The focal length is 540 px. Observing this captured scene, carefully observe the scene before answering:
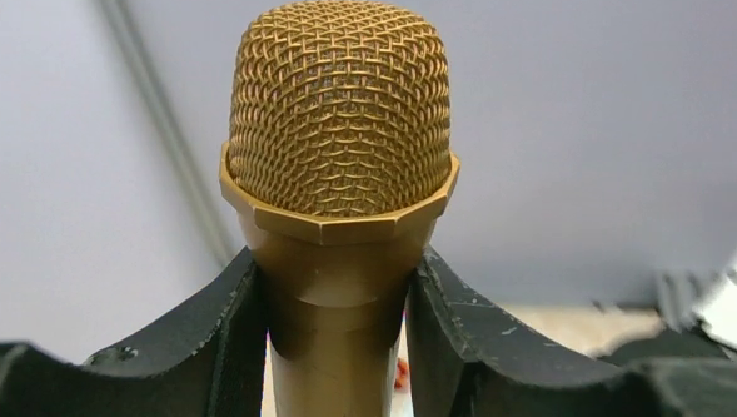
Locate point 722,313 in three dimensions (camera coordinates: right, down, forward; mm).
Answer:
(247, 73, 392)

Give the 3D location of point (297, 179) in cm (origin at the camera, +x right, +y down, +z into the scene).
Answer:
(-1.3, -0.5, 10.0)

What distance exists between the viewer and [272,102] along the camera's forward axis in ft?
0.325

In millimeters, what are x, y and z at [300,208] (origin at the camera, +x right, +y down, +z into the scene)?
(-13, 0, 101)

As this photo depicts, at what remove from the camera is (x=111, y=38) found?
78.7 cm

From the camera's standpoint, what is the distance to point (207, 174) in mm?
924

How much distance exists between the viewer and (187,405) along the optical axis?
62 mm

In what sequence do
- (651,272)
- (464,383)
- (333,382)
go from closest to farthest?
(464,383)
(333,382)
(651,272)

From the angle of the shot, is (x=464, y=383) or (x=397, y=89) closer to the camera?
(x=464, y=383)

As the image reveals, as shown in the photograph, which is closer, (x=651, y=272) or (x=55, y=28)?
(x=55, y=28)

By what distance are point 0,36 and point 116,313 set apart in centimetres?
42.0

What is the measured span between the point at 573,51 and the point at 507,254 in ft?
1.089

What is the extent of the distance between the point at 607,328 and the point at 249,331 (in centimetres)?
73.4

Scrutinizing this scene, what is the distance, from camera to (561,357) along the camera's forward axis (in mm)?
74

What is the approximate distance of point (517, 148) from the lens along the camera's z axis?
0.736m

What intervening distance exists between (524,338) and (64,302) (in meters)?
0.788

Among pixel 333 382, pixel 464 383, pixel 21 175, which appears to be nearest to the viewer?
pixel 464 383

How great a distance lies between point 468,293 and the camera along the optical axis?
106 mm

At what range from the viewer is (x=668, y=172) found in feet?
2.305

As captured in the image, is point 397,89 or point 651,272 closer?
point 397,89

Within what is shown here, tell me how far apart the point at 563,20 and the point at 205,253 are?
72.6 cm

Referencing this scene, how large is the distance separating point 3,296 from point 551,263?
2.472 feet

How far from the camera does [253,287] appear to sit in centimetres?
11.3
